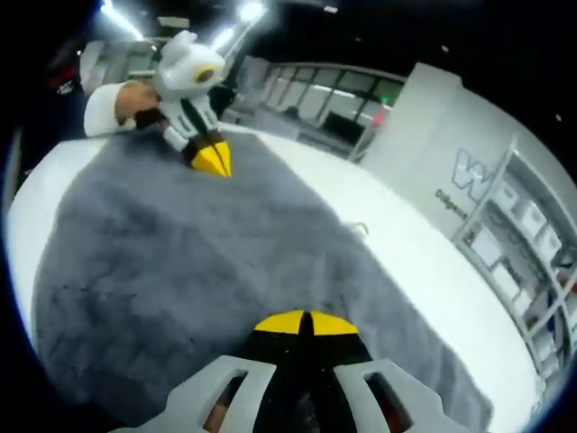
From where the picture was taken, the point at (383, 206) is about 483 mm away.
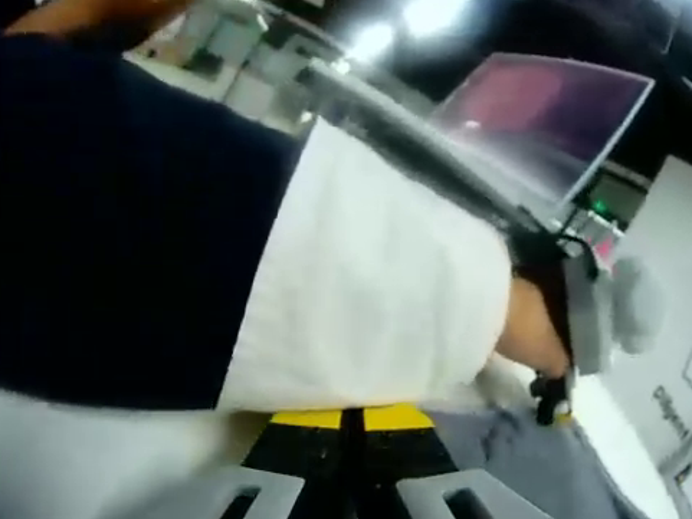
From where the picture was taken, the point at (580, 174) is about 221 mm away.
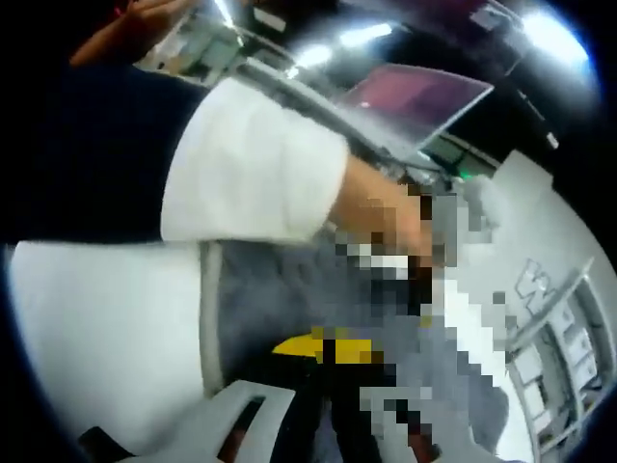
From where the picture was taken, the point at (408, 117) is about 282 mm away.
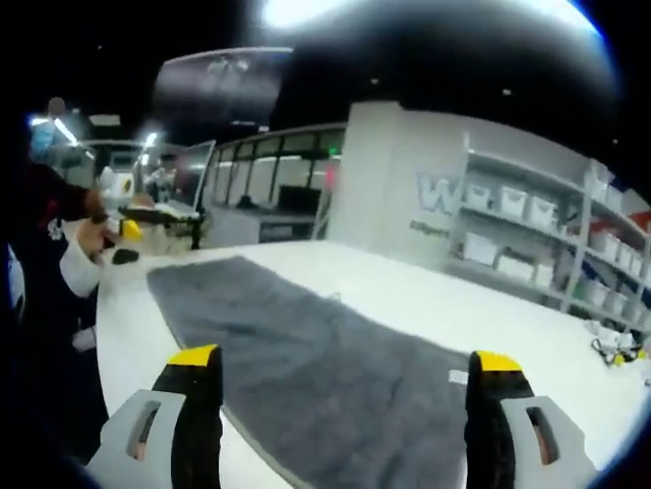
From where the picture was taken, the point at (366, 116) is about 2792 mm away.
